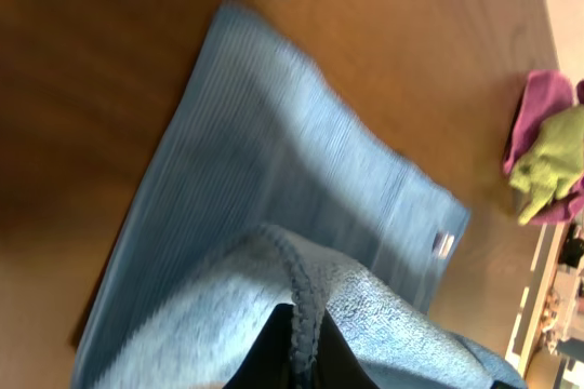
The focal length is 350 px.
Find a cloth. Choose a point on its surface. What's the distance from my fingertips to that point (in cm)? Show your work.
Where the fingertips would meet: pixel (290, 319), depth ≈ 9.5 cm
Cloth: pixel (548, 168), depth ≈ 40.8 cm
Forward = object depth - fingertip depth = 40.8 - 9.5 = 31.3 cm
Right of the fingertips ≈ 30.0 cm
Down from the fingertips ≈ -6.6 cm
Distance = √(forward² + right² + down²) = √(31.3² + 30.0² + (-6.6)²) = 43.9 cm
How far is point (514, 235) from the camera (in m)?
0.58
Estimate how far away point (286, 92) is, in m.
0.16
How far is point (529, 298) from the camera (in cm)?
91.4
